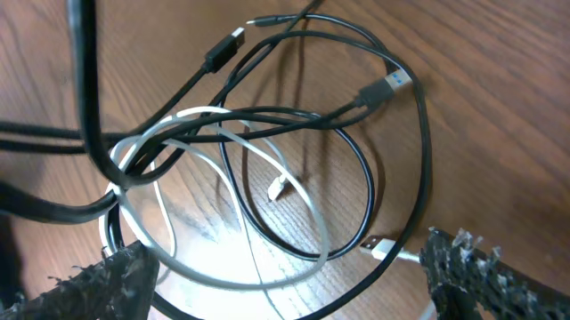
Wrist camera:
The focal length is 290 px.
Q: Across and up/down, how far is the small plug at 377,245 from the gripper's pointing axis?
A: right: 64 mm, then down: 65 mm
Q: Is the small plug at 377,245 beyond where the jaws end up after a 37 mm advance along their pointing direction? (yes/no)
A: yes
